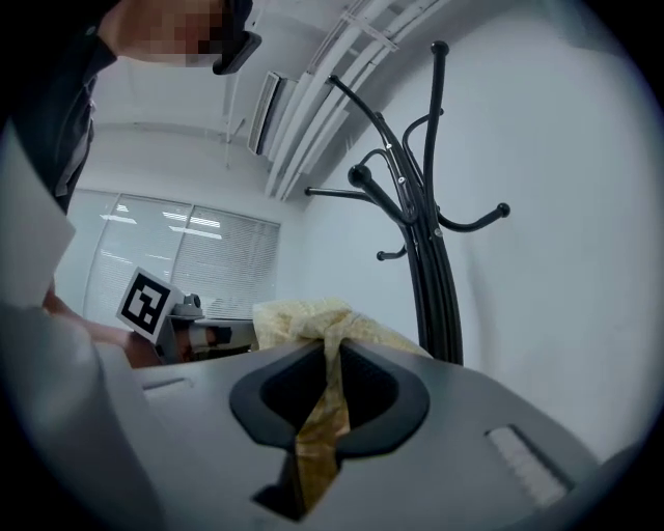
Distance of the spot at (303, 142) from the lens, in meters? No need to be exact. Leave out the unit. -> 1.3
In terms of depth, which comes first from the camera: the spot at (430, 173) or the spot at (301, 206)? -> spot at (430, 173)
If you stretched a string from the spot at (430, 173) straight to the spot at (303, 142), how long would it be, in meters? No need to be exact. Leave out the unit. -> 1.6
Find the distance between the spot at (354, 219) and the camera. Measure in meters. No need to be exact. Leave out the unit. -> 1.1
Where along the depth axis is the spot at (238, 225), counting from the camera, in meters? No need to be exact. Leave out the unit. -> 1.7
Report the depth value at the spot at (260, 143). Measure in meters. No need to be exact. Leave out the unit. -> 1.4
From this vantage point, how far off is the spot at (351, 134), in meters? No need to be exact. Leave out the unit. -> 1.3
